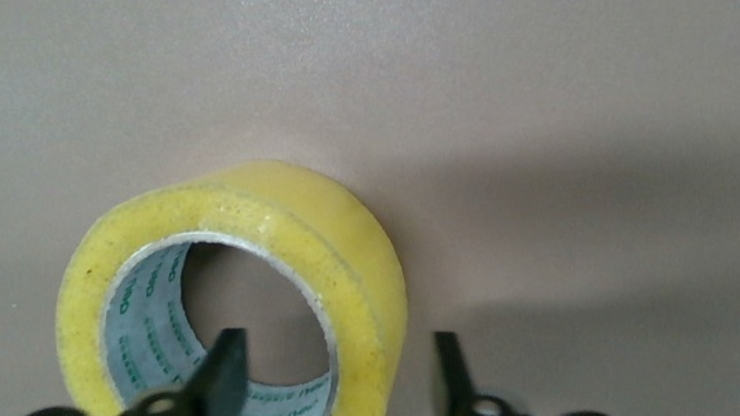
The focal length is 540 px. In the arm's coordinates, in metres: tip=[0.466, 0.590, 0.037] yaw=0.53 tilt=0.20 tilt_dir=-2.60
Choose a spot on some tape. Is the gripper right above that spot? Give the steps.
Tape: pixel (276, 204)
Spot straight below the gripper: (341, 358)
Offset right in the picture ~ -0.017 m
Offset up in the picture ~ 0.050 m
Picture right, in the arm's axes = (cos(yaw), sin(yaw)) = (cos(0.53), sin(0.53)) = (0.863, 0.506)
Picture up, in the arm's axes = (-sin(yaw), cos(yaw)) = (-0.506, 0.863)
Move = offset right * picture right + offset up * picture up = -0.017 * (0.863, 0.506) + 0.050 * (-0.506, 0.863) = (-0.040, 0.035) m
Target = tip + move = (0.466, 0.590) + (-0.040, 0.035) = (0.426, 0.625) m
Distance to move = sqrt((-0.040)**2 + 0.035**2) = 0.053 m
Lined up (within 0.02 m)? 0.053 >= 0.02, so no
